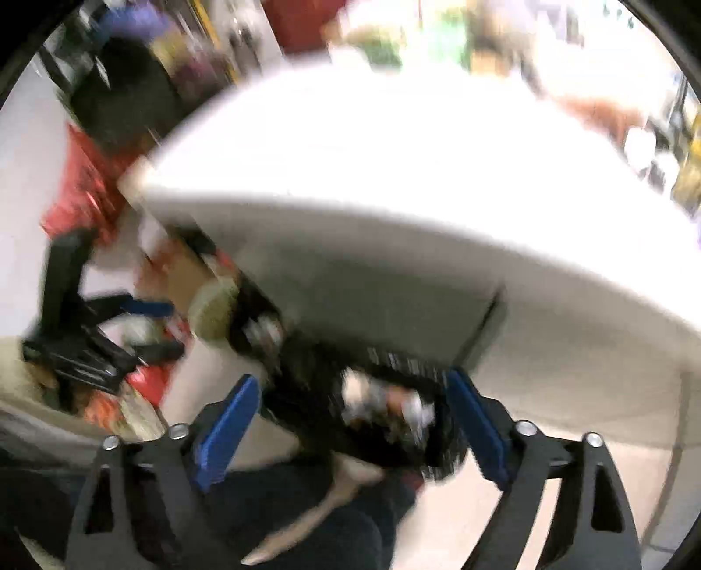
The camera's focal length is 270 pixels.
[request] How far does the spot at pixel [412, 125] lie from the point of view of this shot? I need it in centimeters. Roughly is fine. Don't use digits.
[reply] Fourteen centimetres.
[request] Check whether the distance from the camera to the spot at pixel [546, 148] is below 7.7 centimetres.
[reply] No.
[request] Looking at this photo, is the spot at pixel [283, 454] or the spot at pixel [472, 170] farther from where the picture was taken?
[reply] The spot at pixel [283, 454].
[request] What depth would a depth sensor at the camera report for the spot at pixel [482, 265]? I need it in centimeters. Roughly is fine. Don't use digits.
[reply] Twelve centimetres.
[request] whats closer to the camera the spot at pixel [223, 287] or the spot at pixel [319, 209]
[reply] The spot at pixel [319, 209].
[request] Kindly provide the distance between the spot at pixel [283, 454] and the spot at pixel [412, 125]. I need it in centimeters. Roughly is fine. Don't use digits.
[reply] Eighty-nine centimetres.
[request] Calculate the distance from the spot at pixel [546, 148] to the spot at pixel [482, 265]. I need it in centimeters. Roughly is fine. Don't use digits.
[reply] Ten centimetres.
